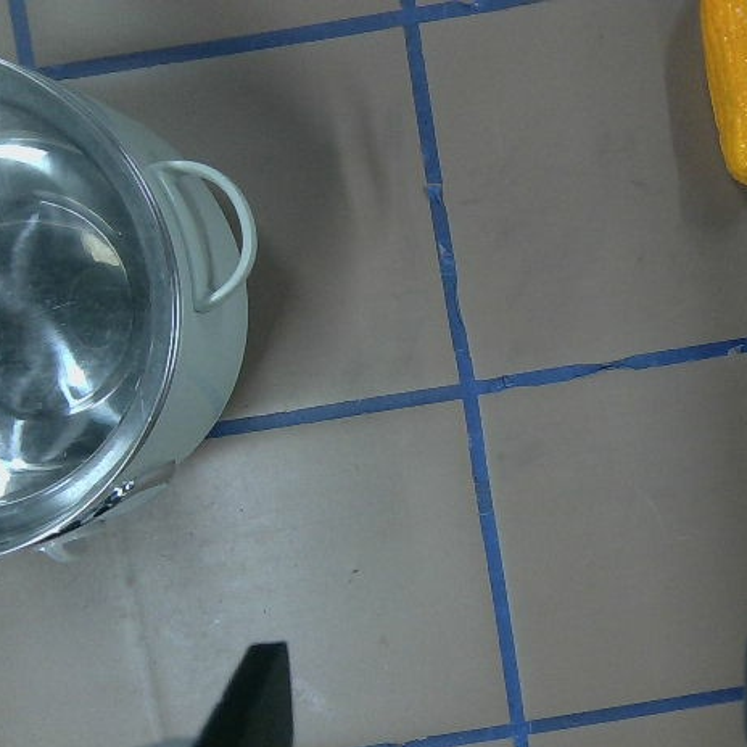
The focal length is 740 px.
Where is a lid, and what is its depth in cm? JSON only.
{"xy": [58, 280], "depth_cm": 43.7}
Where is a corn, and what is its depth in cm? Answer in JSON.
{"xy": [746, 57], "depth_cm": 43.5}
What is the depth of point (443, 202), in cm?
47.5
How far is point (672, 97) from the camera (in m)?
0.472
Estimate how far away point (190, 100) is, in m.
0.466
